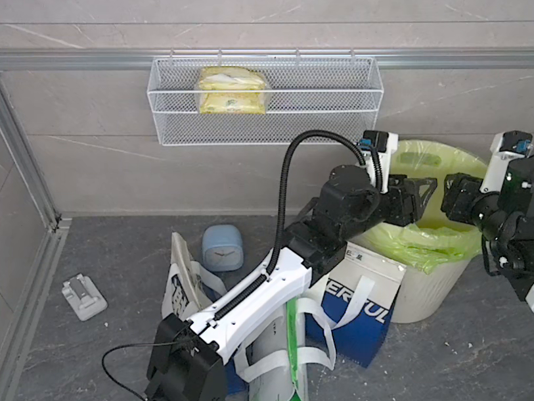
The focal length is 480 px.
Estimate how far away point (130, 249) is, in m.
1.168
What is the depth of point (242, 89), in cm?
89.3
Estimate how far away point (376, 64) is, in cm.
91.0
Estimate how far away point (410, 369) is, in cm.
96.2
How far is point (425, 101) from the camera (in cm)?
102.6
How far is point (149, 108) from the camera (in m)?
0.890
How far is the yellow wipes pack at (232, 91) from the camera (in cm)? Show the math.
Real span ≈ 12.1 cm
Edges: (199, 91), (264, 91)
Span in the image = 264 − 199 = 65 px
Depth = focal length × real span / span in the image = 480 × 12.1 / 65 = 89.4 cm
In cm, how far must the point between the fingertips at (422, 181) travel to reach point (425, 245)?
10.7
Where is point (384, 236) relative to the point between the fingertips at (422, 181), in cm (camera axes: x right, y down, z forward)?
-5.4, 9.0, 3.6
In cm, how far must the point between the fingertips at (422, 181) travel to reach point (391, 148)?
11.4
